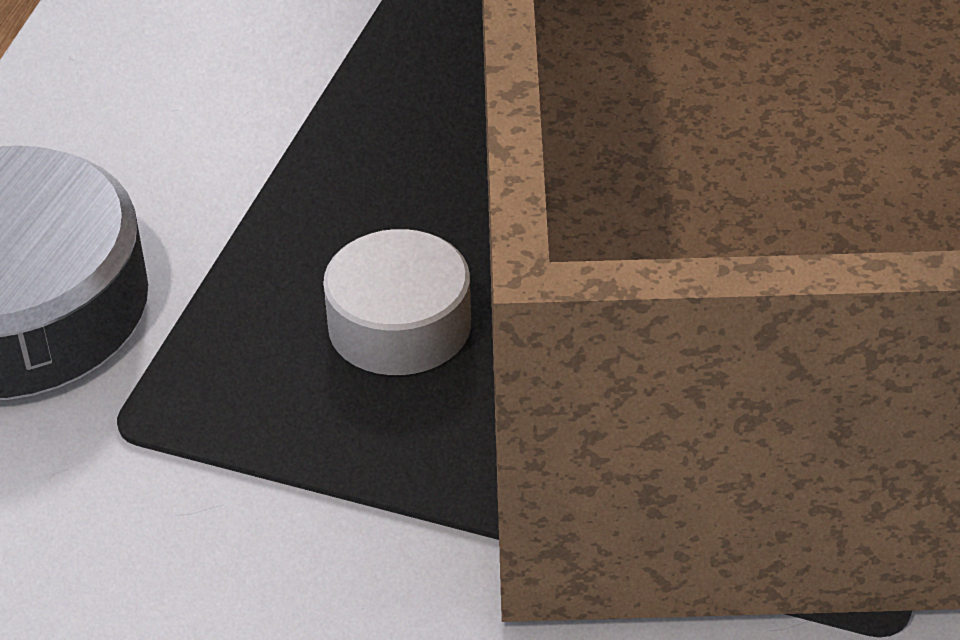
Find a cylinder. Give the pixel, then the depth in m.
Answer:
[398,301], 0.628 m

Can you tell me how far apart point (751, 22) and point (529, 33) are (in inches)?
8.39

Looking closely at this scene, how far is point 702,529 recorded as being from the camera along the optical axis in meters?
0.544

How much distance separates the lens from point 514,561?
0.552m

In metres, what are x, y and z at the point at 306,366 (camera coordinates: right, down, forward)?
(-0.052, 0.014, 0.640)

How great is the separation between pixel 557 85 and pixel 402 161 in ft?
0.208

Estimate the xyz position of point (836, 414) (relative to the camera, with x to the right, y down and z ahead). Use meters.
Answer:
(0.087, 0.023, 0.514)

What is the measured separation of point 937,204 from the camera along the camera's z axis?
2.233 ft

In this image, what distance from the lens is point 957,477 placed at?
0.532 metres

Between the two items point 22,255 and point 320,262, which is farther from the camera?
point 320,262

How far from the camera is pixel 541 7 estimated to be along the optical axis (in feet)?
2.494

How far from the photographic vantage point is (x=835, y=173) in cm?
69.3

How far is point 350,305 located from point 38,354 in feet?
0.304

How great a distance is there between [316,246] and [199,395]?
0.236 ft

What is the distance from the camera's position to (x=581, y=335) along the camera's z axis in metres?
0.493

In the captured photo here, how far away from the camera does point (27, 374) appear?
0.625 metres

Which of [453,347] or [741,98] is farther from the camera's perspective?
[741,98]

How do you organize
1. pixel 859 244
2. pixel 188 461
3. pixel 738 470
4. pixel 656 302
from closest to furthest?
pixel 656 302
pixel 738 470
pixel 188 461
pixel 859 244
